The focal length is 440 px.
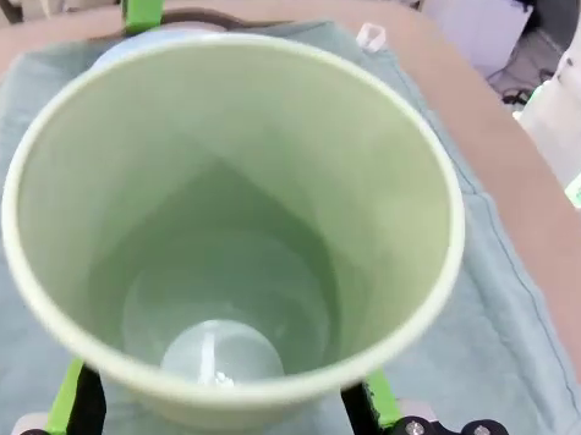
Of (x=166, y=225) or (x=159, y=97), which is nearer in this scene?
(x=159, y=97)

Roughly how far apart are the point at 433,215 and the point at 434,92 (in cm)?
35.5

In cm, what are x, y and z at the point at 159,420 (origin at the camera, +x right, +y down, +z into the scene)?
(-6.1, 9.7, 19.0)

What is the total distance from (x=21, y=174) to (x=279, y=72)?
62 millimetres

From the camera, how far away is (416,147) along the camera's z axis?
0.296ft

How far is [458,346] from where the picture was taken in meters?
0.234

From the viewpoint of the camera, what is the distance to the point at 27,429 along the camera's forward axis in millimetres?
85

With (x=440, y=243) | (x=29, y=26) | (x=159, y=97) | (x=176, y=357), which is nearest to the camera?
(x=440, y=243)

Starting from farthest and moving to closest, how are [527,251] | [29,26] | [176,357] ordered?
[29,26] > [527,251] > [176,357]

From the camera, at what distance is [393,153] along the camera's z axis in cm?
9.7

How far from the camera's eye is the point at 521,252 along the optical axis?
0.300m

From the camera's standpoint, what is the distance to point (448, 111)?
0.385 m

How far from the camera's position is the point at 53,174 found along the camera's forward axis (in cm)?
8.7

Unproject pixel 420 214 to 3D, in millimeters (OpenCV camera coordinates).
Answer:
(27, -1, 91)

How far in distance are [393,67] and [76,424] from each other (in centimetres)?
39.9

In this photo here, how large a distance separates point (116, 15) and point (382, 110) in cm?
41.8

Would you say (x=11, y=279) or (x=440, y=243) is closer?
(x=440, y=243)

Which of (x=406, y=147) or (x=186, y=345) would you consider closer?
(x=406, y=147)

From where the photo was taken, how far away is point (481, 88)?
42.3 centimetres

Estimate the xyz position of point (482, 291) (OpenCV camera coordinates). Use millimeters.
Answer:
(119, 44, 256)

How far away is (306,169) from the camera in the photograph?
0.118 m

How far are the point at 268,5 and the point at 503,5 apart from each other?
177.4 centimetres

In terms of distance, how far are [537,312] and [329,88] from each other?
0.829 feet
